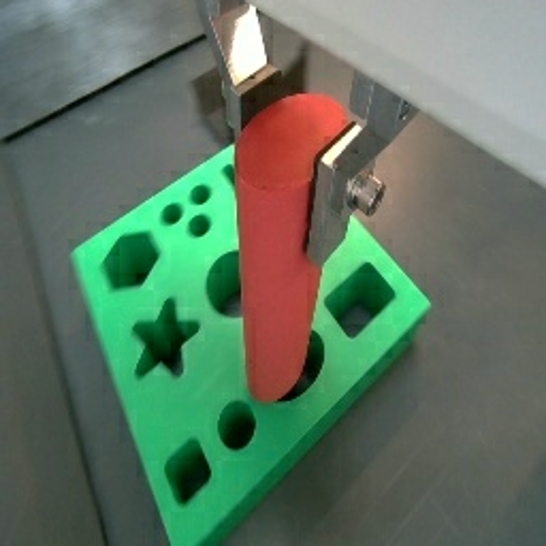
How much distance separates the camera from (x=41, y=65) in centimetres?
56.3

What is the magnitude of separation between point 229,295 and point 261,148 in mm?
222

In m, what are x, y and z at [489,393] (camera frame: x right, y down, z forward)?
(0.193, 0.077, 0.287)

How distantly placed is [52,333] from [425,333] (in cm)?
36.9

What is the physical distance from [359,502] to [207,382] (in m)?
0.14

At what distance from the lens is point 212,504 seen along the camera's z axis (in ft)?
0.72

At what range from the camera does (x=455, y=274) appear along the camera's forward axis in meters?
0.34

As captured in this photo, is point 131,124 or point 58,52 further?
point 58,52

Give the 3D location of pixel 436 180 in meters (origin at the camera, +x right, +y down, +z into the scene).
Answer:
(0.204, -0.086, 0.398)

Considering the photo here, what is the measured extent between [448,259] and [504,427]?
0.13 metres

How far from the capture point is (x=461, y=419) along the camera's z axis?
10.98 inches

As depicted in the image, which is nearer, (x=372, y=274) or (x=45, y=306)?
(x=372, y=274)

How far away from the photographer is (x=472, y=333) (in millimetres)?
311

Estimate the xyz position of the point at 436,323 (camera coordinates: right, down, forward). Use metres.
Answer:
(0.163, 0.034, 0.318)

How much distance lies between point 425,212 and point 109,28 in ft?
1.95

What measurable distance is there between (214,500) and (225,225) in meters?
0.18

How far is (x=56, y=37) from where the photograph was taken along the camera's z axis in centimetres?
60.3

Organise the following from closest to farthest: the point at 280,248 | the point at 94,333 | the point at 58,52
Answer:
the point at 280,248
the point at 94,333
the point at 58,52

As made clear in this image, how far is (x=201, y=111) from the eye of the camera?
0.48 meters

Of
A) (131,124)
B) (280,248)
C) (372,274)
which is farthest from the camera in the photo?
(131,124)

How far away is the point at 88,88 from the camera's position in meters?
0.52

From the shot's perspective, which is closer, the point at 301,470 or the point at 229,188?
the point at 301,470

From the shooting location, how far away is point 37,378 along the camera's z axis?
298 millimetres
